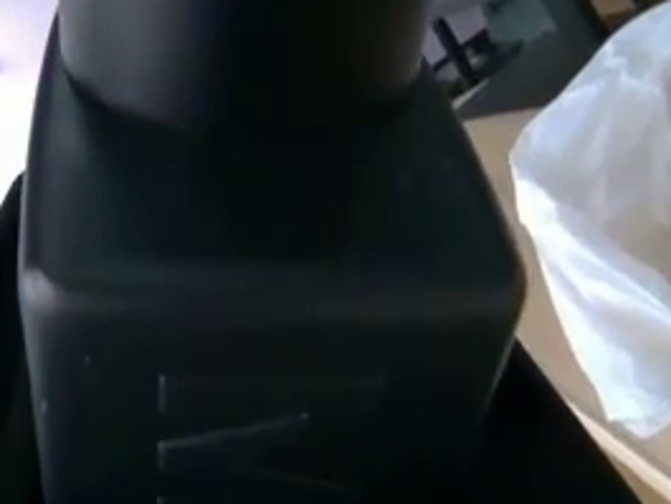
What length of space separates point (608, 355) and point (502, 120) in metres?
0.573

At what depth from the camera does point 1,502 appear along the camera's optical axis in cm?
6.8

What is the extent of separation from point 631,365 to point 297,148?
32.9 centimetres

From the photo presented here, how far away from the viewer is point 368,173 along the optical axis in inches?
2.67

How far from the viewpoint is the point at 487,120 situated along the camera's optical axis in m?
0.957

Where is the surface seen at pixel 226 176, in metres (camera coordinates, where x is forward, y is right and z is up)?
(0.065, -0.009, 0.006)

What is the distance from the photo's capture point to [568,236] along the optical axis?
1.378ft

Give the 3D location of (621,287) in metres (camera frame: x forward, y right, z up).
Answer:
(0.396, 0.119, -0.015)

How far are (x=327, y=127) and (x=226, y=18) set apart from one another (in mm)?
13

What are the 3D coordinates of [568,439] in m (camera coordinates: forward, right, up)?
(0.088, 0.022, -0.018)

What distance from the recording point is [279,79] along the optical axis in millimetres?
66

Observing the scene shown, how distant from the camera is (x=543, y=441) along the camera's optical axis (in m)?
0.087

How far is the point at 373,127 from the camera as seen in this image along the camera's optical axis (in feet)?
0.234

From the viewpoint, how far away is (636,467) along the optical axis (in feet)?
1.372

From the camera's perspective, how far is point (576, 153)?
0.482 meters
